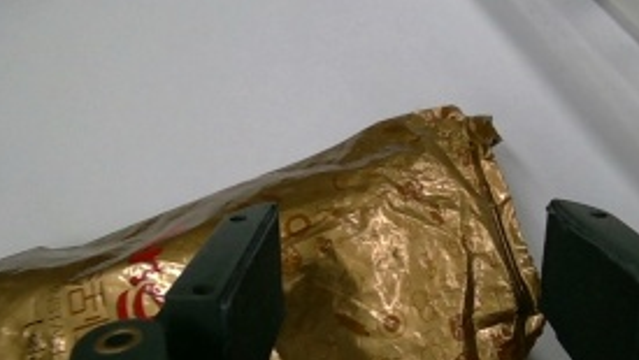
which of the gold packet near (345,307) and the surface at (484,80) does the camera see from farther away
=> The surface at (484,80)
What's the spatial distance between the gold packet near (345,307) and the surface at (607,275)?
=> About 0.051 m
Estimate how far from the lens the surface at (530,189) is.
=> About 0.133 m
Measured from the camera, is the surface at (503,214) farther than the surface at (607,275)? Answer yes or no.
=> Yes
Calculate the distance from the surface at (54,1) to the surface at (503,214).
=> About 0.203 m
